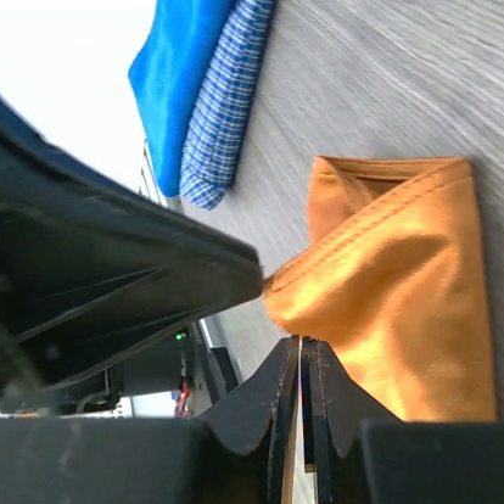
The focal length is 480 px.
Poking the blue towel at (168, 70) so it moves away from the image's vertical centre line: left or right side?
right
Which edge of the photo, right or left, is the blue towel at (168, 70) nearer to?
left
